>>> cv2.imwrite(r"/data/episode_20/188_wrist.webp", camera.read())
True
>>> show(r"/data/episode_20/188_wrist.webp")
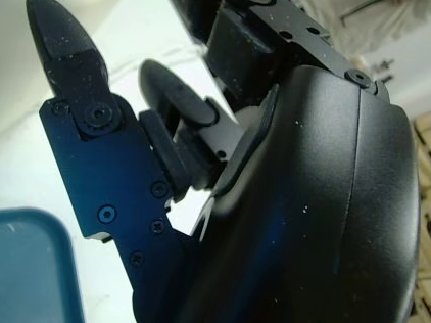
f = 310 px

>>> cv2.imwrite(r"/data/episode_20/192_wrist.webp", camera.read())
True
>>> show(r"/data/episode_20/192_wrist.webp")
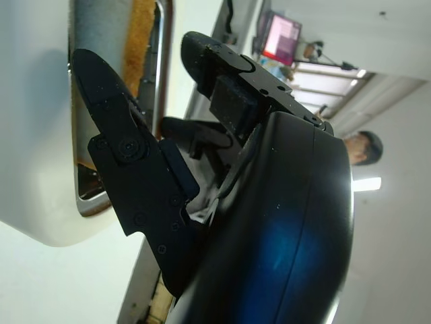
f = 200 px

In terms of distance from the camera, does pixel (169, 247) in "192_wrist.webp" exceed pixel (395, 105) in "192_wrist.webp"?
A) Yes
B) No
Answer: B
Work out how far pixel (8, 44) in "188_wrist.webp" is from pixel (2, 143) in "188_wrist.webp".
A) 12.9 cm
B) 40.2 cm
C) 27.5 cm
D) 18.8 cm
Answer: A
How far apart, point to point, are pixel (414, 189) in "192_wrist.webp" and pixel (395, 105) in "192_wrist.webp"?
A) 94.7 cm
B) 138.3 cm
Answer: B
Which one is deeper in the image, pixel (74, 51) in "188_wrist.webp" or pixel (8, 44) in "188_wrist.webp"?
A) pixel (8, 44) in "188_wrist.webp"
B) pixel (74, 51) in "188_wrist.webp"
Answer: A
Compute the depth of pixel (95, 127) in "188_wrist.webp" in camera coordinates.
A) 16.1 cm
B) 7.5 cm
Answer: B
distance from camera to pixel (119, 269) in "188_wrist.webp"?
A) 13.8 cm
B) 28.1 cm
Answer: B
